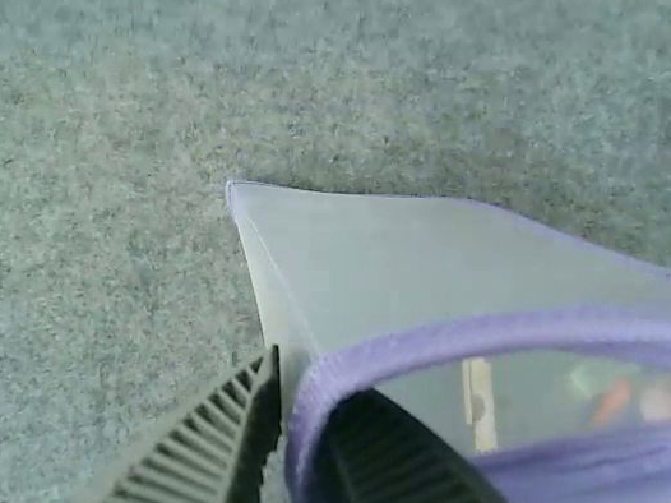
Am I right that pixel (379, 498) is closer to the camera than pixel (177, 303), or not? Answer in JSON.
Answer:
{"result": true}
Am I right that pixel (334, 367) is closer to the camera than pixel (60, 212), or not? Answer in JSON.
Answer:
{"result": true}
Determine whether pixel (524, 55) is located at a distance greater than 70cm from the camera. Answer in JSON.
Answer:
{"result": false}
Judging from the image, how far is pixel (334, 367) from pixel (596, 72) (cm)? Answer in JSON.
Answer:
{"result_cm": 30.5}
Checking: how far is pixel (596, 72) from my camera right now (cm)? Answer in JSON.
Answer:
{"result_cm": 33.9}
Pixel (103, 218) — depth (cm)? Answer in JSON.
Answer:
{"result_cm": 29.9}
